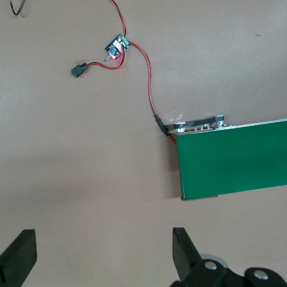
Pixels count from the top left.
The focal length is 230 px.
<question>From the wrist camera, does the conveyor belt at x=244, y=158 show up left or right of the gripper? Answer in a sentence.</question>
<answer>Pretty sure it's right.</answer>
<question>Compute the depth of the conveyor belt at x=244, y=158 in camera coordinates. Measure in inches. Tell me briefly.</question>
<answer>20.0 inches.</answer>
